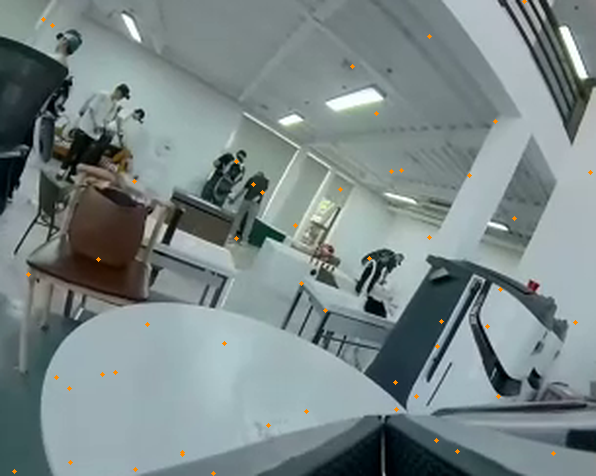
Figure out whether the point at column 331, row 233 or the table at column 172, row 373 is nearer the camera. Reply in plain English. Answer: The table at column 172, row 373 sits closer.
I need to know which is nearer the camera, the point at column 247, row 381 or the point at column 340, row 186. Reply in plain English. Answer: The point at column 247, row 381, I think.
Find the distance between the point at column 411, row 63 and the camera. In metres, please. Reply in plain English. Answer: About 2.56 meters.
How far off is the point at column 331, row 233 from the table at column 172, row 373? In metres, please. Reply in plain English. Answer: It's about 5.05 meters.
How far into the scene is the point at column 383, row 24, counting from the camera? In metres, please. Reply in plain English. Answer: Looks like 2.26 meters.
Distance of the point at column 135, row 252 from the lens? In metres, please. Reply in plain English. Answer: Approximately 1.07 meters.
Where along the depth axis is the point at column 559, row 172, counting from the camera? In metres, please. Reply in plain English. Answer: Estimated at 2.18 meters.
